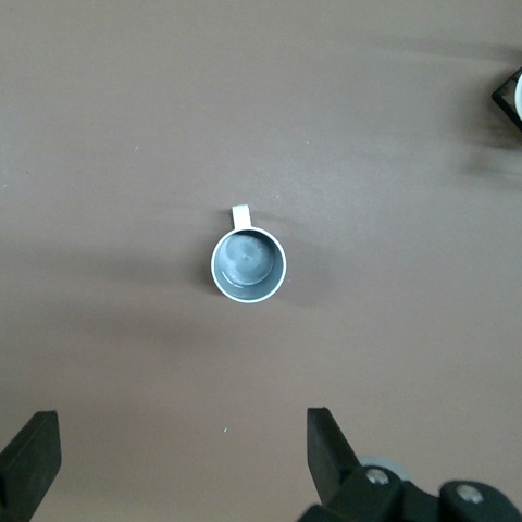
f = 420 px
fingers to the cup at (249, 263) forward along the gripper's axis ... 39.4 centimeters
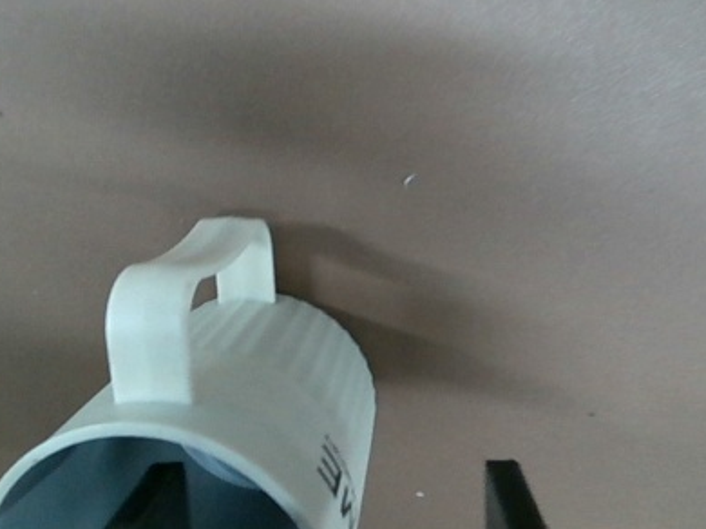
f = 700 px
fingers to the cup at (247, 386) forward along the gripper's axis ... 0.6 centimeters
